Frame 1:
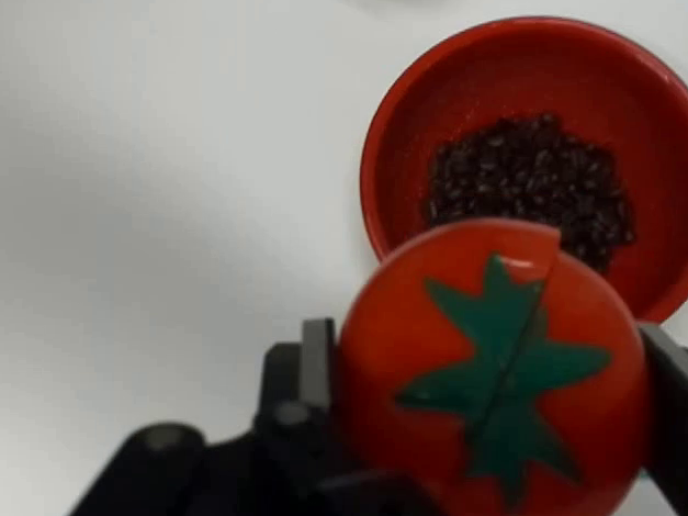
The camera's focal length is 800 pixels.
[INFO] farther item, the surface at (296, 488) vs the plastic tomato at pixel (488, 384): plastic tomato at pixel (488, 384)
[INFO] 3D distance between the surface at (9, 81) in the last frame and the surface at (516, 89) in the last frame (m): 0.285
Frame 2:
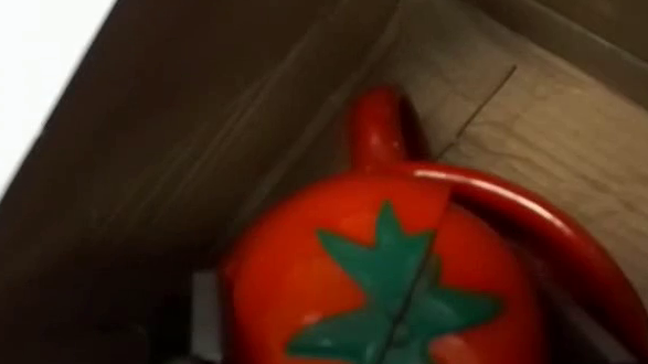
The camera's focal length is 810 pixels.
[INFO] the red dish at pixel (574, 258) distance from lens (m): 0.176
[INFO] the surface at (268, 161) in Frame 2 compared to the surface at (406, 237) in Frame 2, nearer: surface at (406, 237) in Frame 2
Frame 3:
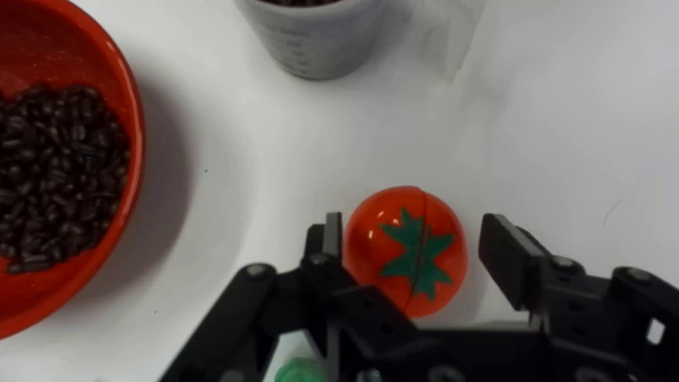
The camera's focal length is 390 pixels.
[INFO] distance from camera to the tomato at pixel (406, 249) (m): 0.165
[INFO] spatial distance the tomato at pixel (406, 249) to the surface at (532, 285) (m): 0.051
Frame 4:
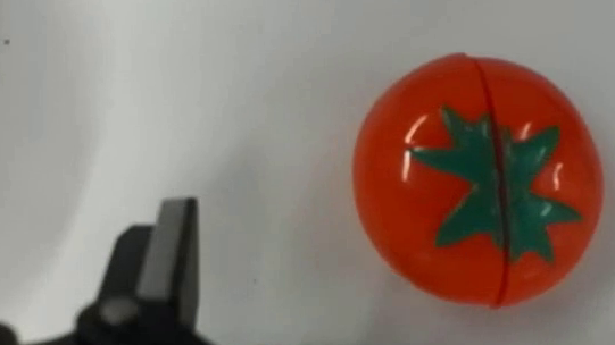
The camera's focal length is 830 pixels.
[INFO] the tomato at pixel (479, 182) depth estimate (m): 0.186
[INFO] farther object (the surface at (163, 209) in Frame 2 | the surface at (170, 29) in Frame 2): surface at (163, 209) in Frame 2
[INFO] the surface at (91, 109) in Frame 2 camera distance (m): 0.127
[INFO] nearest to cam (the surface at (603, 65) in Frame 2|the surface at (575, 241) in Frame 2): surface at (575, 241) in Frame 2
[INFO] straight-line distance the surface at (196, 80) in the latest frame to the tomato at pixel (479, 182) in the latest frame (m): 0.088
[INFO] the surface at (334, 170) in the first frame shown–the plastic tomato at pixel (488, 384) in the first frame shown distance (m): 0.301
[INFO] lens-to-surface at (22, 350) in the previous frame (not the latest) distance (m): 0.218
